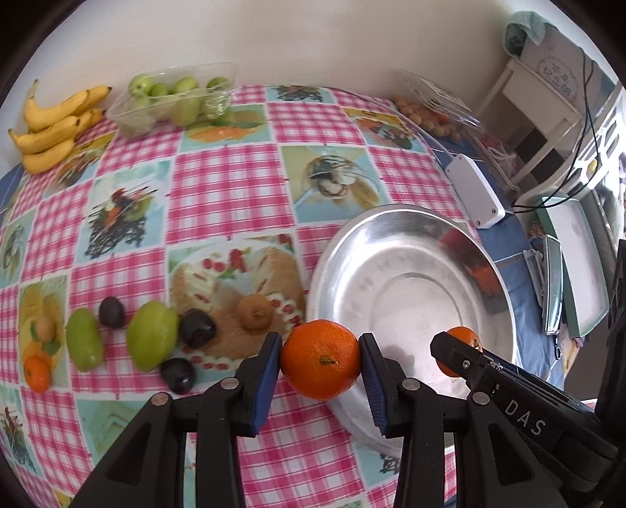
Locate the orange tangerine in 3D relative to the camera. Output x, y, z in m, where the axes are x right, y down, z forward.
(0.001, 0.038, 0.098)

